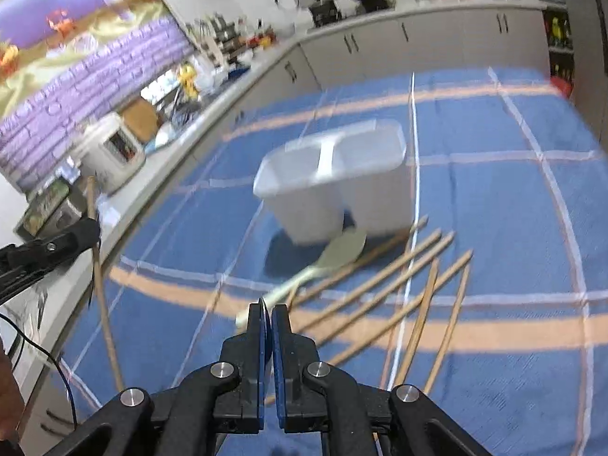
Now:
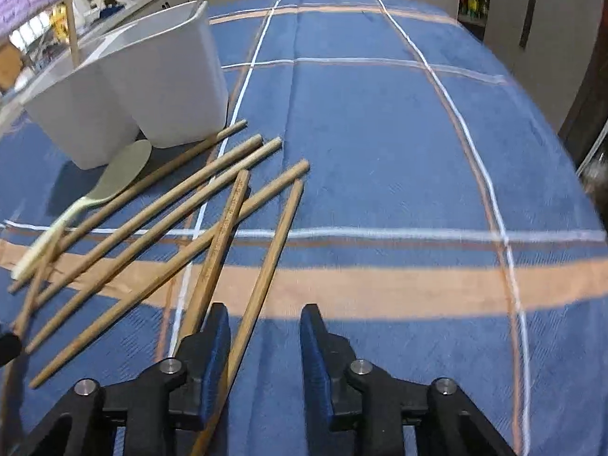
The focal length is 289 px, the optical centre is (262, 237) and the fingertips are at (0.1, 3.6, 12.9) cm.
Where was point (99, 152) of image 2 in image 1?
[317, 235]
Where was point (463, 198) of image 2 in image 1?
[561, 270]
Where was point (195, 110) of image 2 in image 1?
[398, 213]
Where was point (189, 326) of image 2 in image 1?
[408, 360]
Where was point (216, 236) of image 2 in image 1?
[422, 303]
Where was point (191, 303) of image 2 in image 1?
[408, 346]
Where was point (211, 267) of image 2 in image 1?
[421, 323]
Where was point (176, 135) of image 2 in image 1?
[381, 228]
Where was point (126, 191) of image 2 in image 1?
[347, 267]
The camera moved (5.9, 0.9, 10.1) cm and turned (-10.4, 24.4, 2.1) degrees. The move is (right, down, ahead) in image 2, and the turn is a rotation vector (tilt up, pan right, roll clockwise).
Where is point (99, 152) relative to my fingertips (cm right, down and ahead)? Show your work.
Match in image 1: (317, 235)
Lens distortion: too large to triangulate
Estimated depth ≈ 20.4 cm
Right of the camera ≈ -13.5 cm
Down from the camera ≈ -7.0 cm
From the fingertips = (right, down, depth) - fingertips = (-13.5, -7.0, 20.4) - (0.1, 3.6, 12.9) = (-13.6, -10.6, 7.5) cm
Is that point where the fingertips would close? no
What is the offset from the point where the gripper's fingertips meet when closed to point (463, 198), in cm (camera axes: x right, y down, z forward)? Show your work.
Match in image 1: (561, 270)
Lens distortion: too large to triangulate
Estimated depth ≈ 14.3 cm
Right of the camera ≈ 12.2 cm
Down from the camera ≈ -2.4 cm
From the fingertips = (right, down, depth) - fingertips = (12.2, -2.4, 14.3) - (0.1, 3.6, 12.9) = (12.1, -6.0, 1.4) cm
Is that point where the fingertips would close? no
